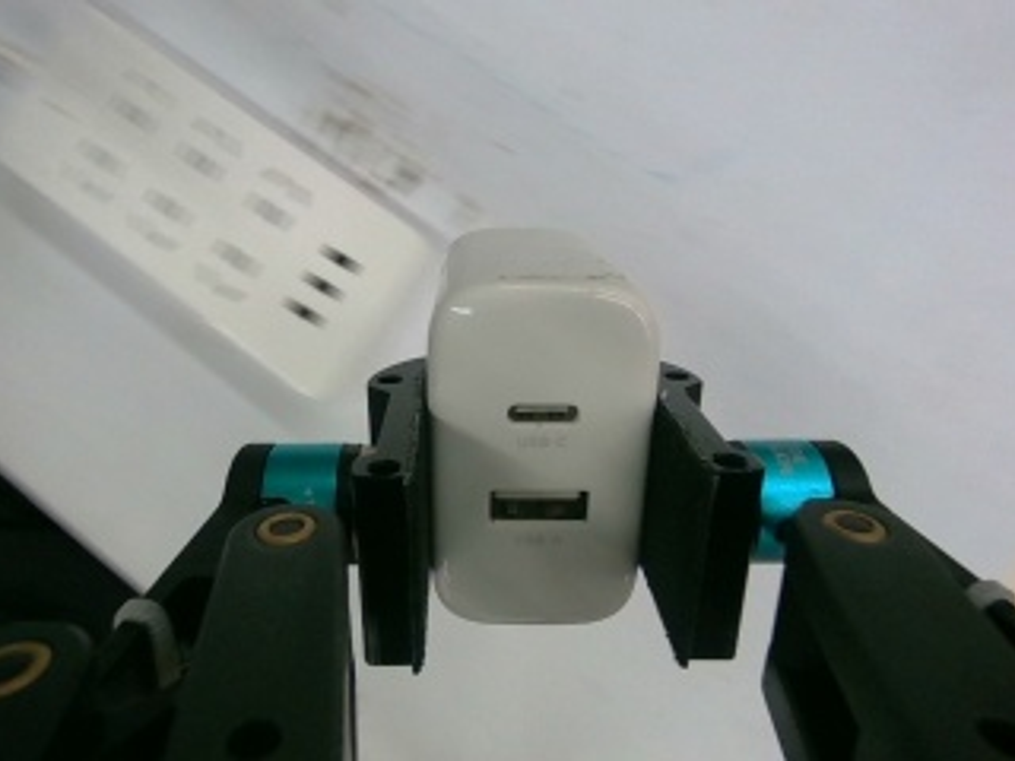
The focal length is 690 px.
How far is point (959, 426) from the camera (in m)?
0.282
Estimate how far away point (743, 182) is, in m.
0.301
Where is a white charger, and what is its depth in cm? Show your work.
Location: (543, 328)
Opposite edges: (432, 426), (648, 426)
Span in pixels = 648 − 432 = 216 px
True span ≈ 3.0 cm
Depth = focal length × true span ÷ span in pixels = 690 × 3.0 ÷ 216 = 9.6 cm
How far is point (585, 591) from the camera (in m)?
0.108
